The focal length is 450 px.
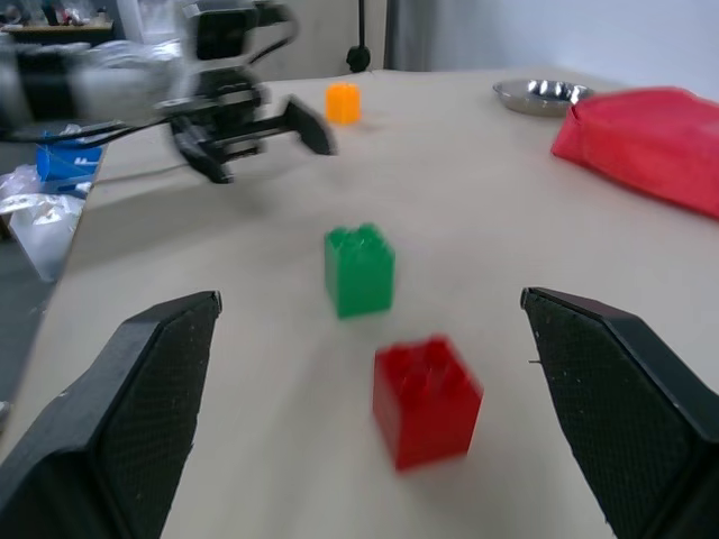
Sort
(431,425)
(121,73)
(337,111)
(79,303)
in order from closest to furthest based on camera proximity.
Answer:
(431,425), (79,303), (121,73), (337,111)

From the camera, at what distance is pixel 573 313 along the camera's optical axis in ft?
0.271

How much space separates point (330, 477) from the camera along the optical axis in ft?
0.551

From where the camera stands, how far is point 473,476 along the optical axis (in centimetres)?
16.8

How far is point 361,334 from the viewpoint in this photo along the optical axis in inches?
9.31

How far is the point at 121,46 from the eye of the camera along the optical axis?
13.38 inches

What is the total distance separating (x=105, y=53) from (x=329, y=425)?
0.326m

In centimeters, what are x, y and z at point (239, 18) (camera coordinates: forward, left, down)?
(29.8, 7.5, -16.9)

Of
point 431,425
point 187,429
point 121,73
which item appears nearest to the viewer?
point 187,429

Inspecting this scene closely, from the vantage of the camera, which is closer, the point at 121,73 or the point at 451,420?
the point at 451,420

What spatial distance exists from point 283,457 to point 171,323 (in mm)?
118

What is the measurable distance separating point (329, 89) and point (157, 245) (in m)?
0.323

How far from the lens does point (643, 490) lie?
0.208ft

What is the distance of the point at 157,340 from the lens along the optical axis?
0.071 m

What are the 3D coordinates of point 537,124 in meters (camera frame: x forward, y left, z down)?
(0.559, -0.237, -0.182)

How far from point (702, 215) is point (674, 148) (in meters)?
0.062

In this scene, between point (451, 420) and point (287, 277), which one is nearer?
point (451, 420)

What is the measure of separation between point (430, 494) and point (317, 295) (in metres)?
0.131

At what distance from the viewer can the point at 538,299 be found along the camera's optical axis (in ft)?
0.322

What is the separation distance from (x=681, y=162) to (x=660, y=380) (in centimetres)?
39.2

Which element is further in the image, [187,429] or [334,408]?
[334,408]

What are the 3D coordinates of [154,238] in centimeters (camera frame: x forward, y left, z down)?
(31.8, 14.1, -2.1)

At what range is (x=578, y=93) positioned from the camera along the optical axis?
0.620m
